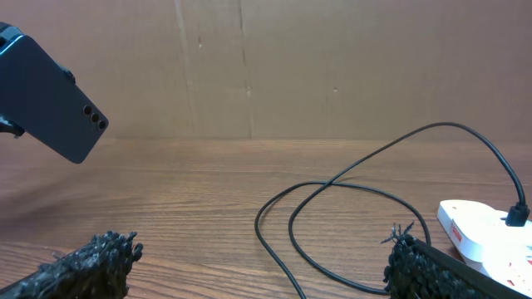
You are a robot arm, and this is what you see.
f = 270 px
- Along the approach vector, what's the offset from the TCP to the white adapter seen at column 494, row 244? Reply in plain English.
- 4.9 inches from the fingertips.
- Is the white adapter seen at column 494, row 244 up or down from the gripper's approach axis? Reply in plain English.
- It's down in the gripper's frame.
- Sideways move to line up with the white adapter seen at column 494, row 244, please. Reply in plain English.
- Close to 8.7 inches to the right.
